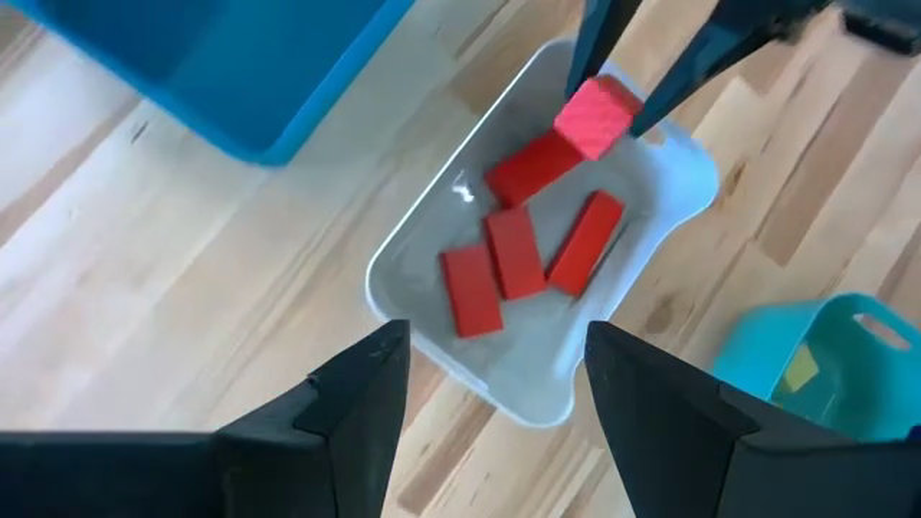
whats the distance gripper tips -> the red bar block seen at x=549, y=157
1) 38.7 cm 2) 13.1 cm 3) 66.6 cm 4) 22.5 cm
4)
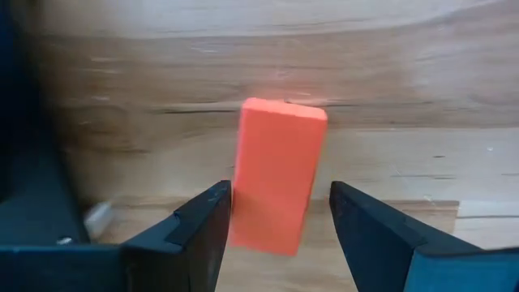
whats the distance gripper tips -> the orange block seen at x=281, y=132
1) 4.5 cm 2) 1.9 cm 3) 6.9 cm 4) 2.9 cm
4)
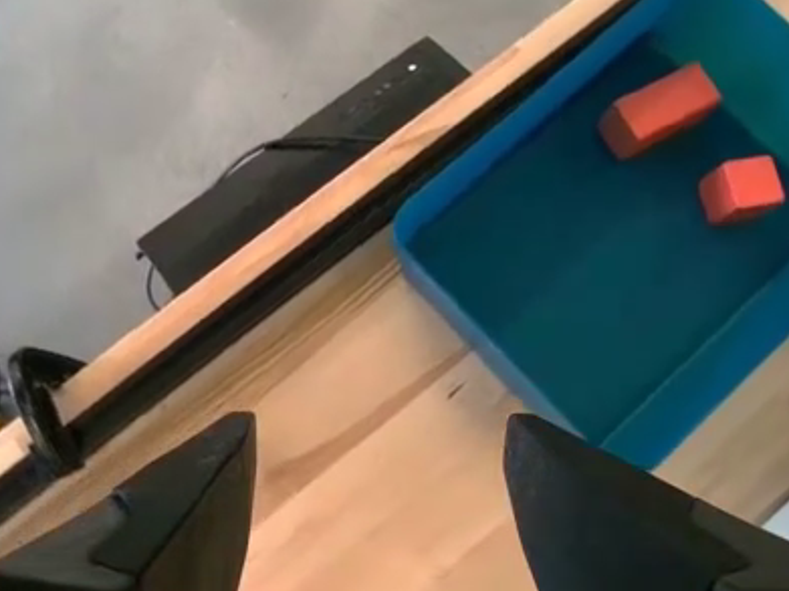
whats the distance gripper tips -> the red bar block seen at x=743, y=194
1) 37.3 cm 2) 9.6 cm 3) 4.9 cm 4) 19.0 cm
1)
